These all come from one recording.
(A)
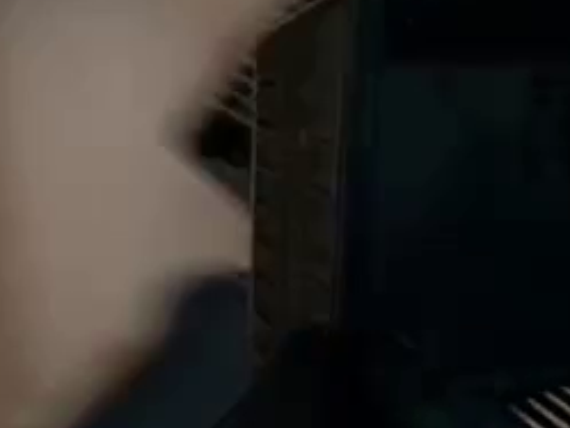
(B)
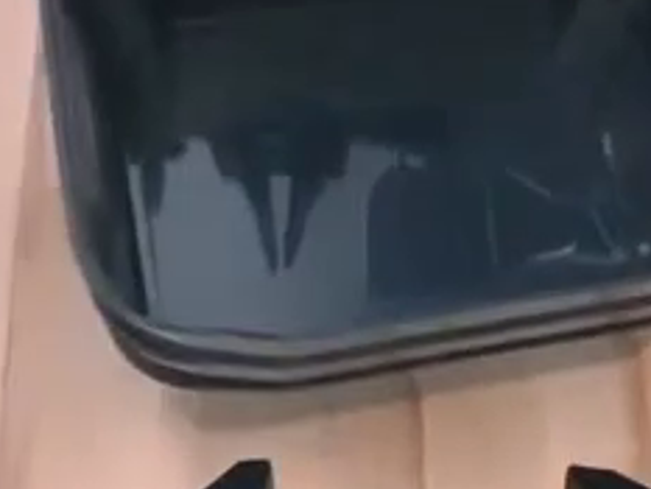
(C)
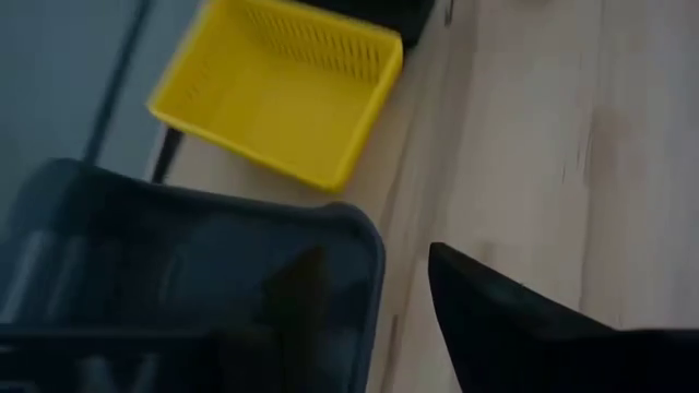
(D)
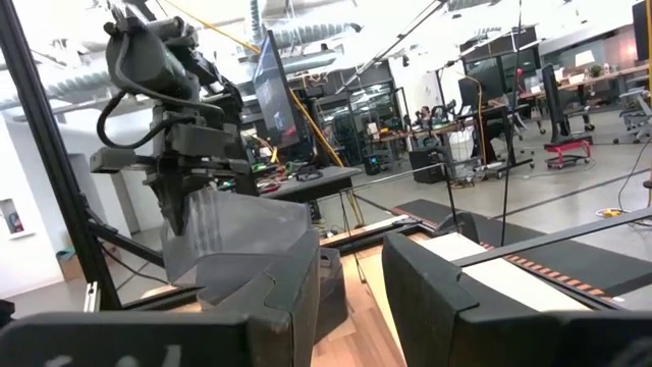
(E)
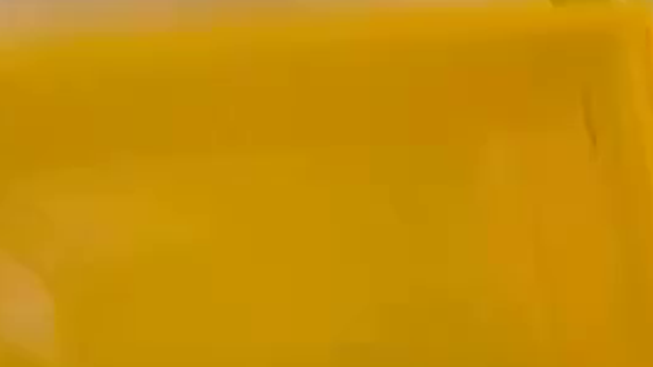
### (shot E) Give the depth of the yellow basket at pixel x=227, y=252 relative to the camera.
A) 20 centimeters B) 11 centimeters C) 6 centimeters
A

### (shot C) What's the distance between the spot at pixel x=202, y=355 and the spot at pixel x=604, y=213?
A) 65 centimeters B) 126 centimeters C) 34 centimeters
C

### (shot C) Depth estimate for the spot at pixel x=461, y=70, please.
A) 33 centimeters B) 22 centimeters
A

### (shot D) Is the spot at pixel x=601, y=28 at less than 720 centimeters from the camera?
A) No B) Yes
B

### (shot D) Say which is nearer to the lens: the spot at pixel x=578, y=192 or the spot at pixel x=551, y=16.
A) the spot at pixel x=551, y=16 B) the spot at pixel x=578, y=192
B

